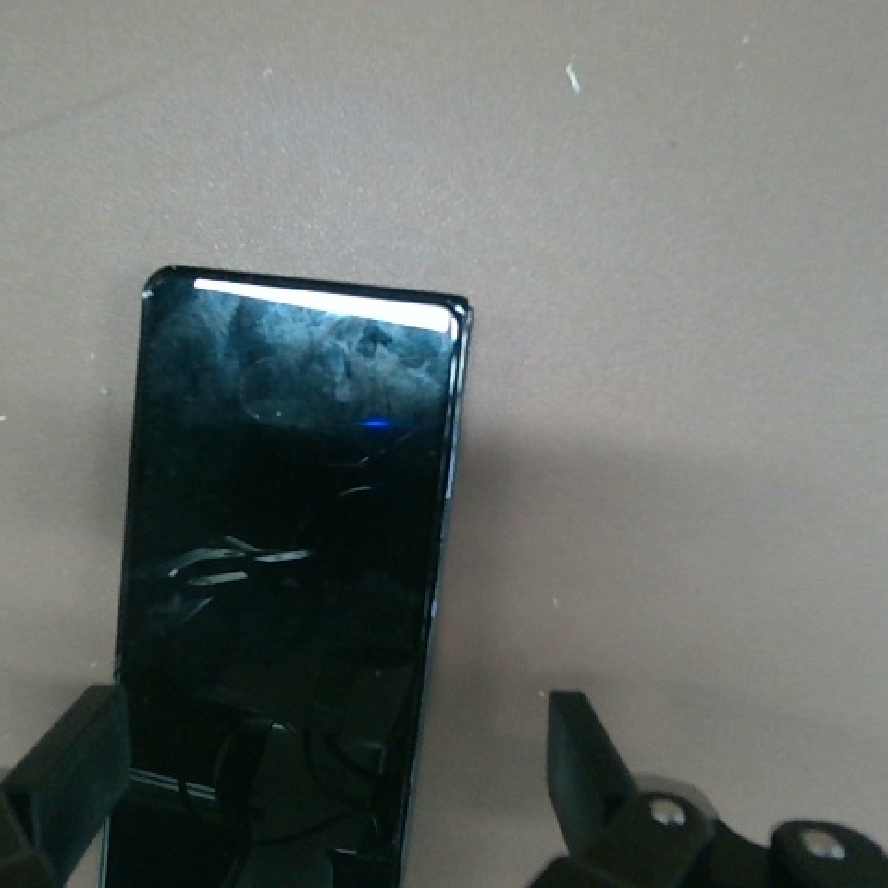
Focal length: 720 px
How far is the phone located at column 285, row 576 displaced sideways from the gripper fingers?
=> 0.5 inches left.
